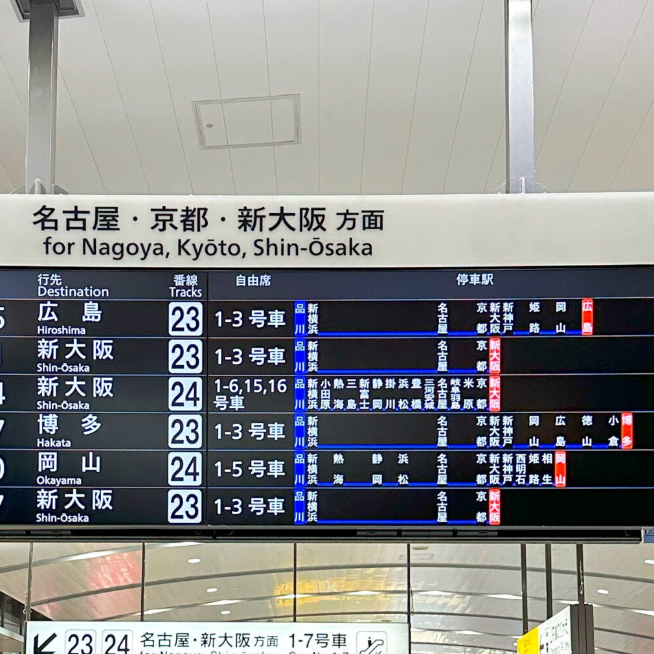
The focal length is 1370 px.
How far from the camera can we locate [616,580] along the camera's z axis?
69.6 ft

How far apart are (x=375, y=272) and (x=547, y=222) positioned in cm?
62

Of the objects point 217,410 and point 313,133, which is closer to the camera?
point 217,410

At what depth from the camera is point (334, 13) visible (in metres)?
5.45

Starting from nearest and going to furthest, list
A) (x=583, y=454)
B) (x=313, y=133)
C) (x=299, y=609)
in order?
(x=583, y=454) → (x=313, y=133) → (x=299, y=609)

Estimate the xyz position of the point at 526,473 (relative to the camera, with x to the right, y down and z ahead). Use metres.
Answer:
(0.69, 0.50, 4.70)

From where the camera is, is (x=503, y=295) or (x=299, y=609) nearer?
(x=503, y=295)

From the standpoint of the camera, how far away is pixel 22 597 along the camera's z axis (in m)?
23.1

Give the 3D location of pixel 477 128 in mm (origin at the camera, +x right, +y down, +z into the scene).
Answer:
(703, -924, 6491)

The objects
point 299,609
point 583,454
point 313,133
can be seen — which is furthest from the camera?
point 299,609

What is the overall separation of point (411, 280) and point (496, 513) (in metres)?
0.87

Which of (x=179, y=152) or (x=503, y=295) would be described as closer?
(x=503, y=295)

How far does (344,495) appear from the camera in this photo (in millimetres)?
4683

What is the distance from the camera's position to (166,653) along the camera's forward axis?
14.4m

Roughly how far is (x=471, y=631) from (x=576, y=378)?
27.9 meters

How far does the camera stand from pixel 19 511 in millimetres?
4609

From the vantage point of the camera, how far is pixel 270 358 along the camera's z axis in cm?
482

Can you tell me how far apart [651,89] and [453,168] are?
1207 millimetres

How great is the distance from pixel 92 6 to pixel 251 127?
125 cm

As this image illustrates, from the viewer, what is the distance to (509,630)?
30303 millimetres

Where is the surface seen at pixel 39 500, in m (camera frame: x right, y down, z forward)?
(-0.98, 0.59, 4.61)

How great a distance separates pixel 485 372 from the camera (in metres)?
4.80

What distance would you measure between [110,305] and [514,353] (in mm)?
1430
